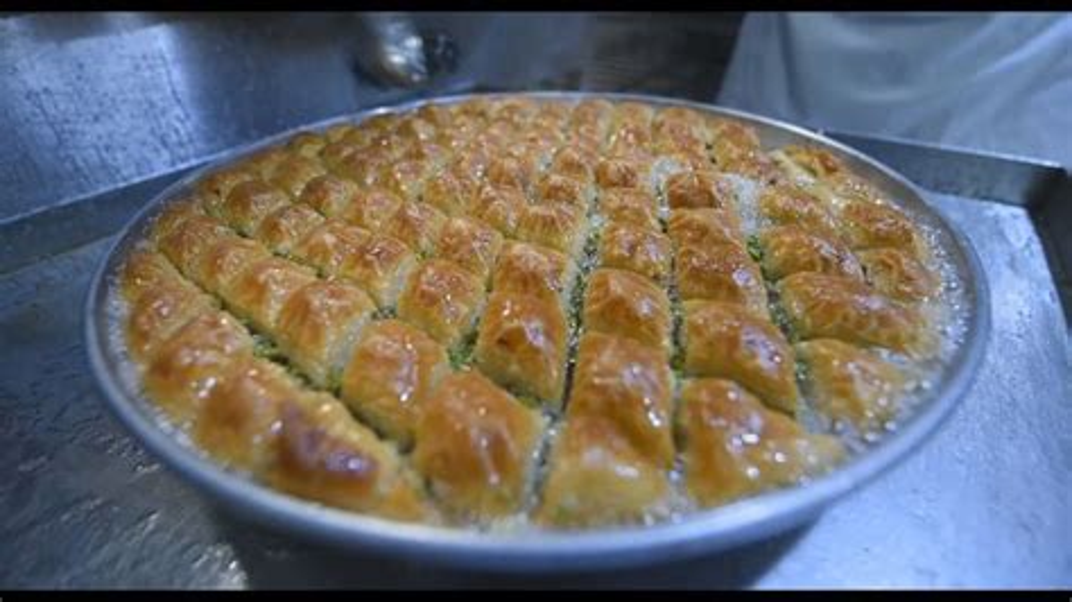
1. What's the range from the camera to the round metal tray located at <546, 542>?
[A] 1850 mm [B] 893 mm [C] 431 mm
[C] 431 mm
